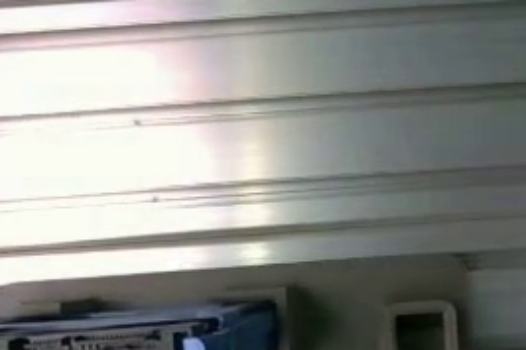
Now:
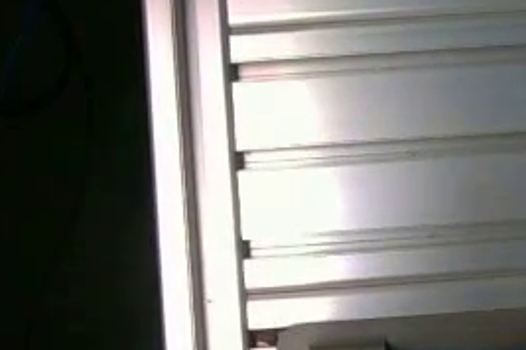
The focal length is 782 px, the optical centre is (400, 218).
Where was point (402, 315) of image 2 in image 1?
[113, 274]
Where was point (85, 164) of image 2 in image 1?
hidden
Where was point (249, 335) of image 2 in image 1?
out of view
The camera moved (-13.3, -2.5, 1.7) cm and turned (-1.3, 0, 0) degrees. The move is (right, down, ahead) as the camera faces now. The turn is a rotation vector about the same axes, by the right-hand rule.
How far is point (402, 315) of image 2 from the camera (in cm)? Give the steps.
Match in image 1: (113, 274)
Lens distortion: small
With the camera's turn undone = (113, 274) rotated by (1.3, 0, 0) degrees = (113, 256)
Parallax in x = 113 − 402 = -289 px
Pixels from centre = 113 − 400 = -287 px
Depth = (focal length × move right − pixels from centre × move ahead) / parallax = (782 × (-13.3) − (-287) × 1.7) / (-289) = (-10400.6 − (-487.9)) / (-289) = -9912.7 / (-289) = 34.3 cm
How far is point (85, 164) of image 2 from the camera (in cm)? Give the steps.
Match in image 1: hidden, so can't triangulate
Depth by eye ≈ 115.7 cm
